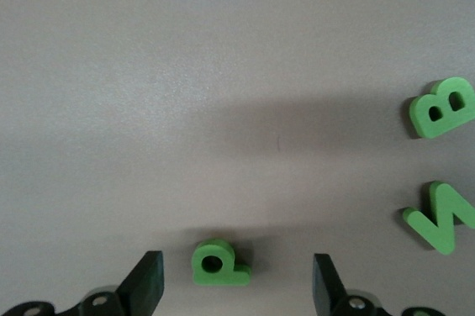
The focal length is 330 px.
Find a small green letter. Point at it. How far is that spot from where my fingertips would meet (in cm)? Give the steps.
Where the fingertips would meet: at (237, 274), depth: about 16.4 cm
Small green letter: at (451, 105), depth: about 17.4 cm
Ahead = object depth - fingertip depth = 17.4 - 16.4 = 1.0 cm
Right of the fingertips: about 11.4 cm
Down from the fingertips: about -8.7 cm
Distance = sqrt(ahead^2 + right^2 + down^2) = sqrt(1.0^2 + 11.4^2 + (-8.7)^2) = 14.4 cm
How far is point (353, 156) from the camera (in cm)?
17.9
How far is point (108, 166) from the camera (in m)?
0.183
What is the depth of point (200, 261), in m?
0.181
